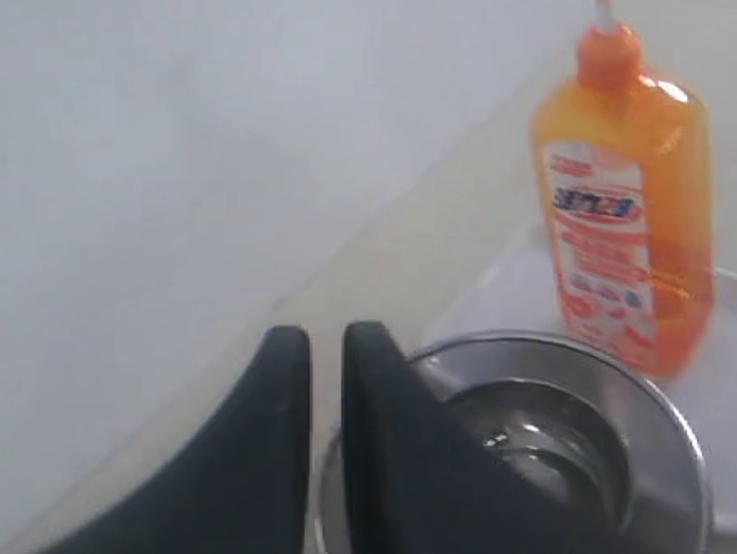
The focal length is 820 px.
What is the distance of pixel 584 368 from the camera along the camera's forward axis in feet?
1.759

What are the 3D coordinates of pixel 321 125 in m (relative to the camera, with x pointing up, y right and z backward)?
(0.131, -0.040, -0.700)

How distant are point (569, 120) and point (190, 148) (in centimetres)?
28.2

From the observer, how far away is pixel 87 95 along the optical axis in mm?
535

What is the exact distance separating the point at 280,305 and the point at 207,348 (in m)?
0.080

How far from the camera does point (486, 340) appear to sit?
0.572m

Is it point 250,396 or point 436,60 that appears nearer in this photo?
point 250,396

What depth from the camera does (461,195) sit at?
2.652 feet

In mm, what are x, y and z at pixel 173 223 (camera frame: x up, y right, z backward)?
(41, -152, -630)

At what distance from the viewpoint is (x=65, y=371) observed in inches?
24.30

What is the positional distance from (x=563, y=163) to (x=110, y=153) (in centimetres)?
30.8

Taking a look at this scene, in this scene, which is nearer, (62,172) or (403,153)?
(62,172)

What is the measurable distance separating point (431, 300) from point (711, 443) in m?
0.246

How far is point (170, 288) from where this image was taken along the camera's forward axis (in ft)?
2.148

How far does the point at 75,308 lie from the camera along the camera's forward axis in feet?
1.966

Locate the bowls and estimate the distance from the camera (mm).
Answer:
(553, 441), 531 mm

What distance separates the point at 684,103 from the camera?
483mm

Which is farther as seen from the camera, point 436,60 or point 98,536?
point 436,60
